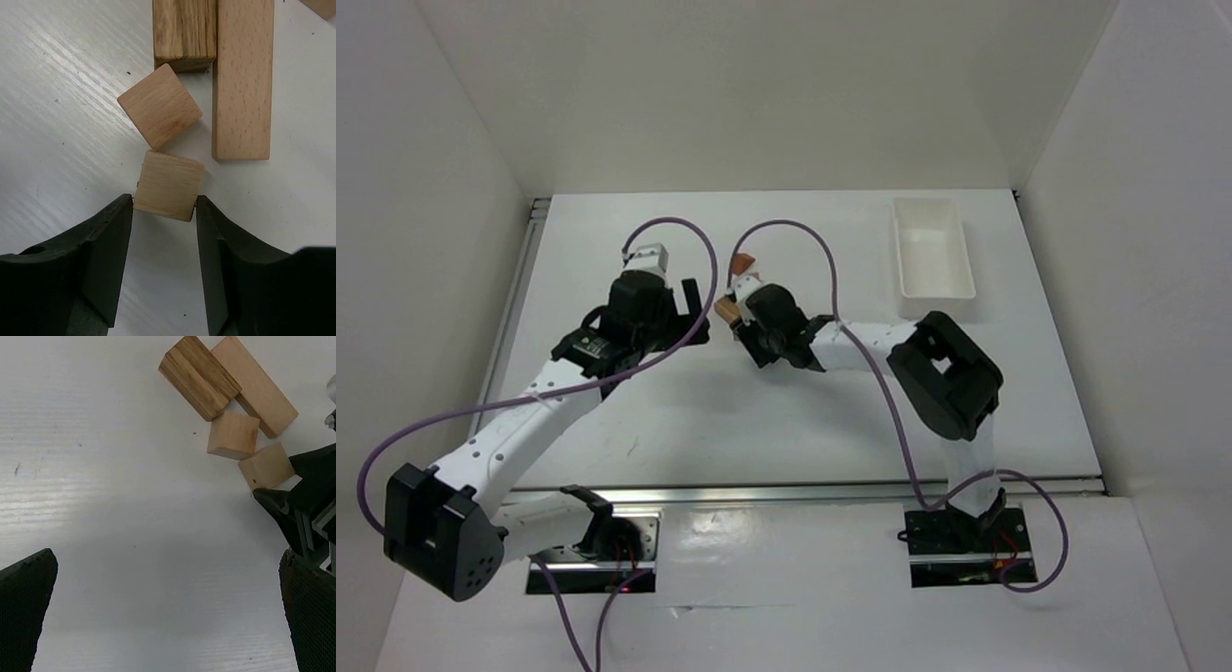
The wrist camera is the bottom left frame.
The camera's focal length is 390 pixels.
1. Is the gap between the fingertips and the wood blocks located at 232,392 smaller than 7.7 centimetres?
No
